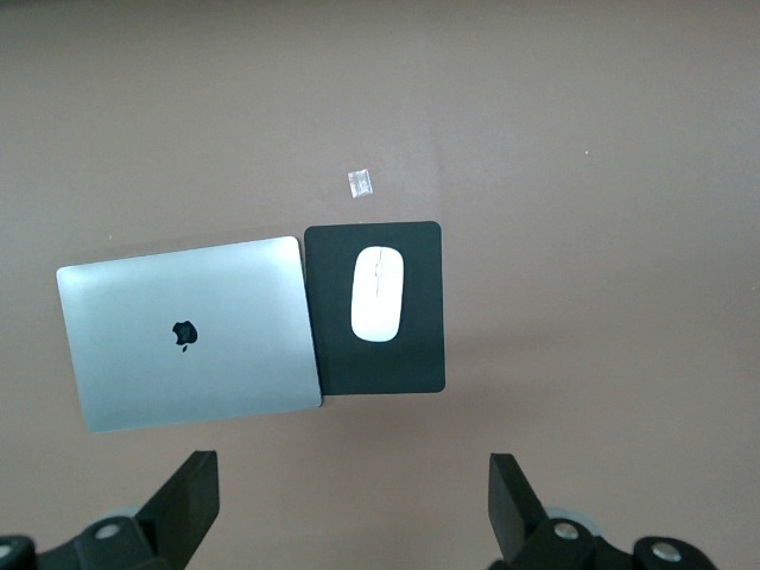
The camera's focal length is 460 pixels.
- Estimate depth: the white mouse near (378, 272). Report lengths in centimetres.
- About 53.8 cm
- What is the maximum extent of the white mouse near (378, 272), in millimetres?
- About 112 mm
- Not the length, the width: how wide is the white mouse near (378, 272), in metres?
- About 0.057 m
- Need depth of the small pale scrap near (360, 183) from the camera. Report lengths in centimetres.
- About 54.2 cm
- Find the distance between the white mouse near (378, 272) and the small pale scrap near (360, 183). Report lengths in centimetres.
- About 10.7 cm
